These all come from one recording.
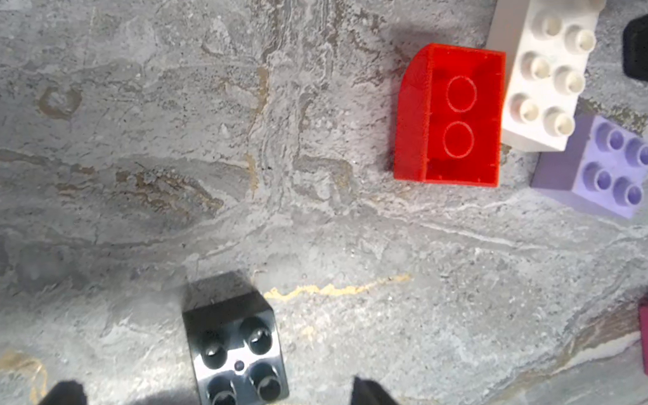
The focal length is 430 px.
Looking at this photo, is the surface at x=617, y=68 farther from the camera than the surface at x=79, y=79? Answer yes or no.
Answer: Yes
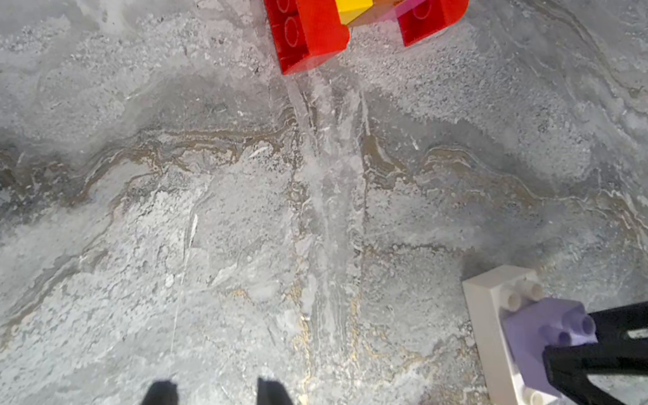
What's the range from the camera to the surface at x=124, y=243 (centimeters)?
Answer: 17.6 centimeters
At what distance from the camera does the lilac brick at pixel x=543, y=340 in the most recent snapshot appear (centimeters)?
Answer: 24.1 centimeters
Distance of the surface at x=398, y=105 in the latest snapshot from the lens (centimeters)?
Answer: 24.7 centimeters
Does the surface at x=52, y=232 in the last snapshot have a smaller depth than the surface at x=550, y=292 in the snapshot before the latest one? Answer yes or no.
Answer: Yes
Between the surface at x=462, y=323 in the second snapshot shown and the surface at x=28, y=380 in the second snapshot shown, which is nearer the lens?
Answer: The surface at x=28, y=380 in the second snapshot shown
